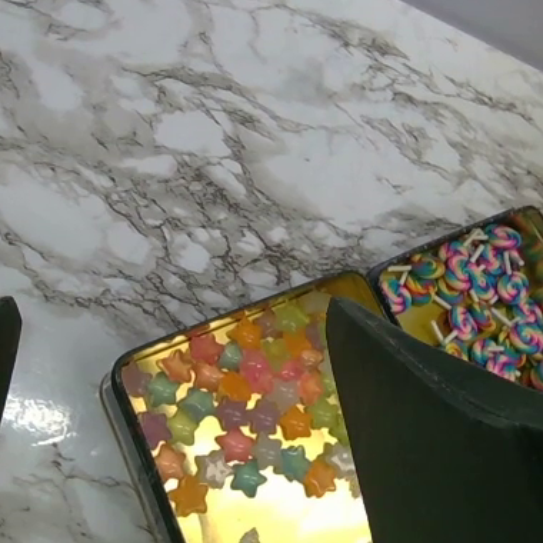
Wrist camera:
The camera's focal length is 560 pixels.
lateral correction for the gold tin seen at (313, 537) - right: 7.9 cm
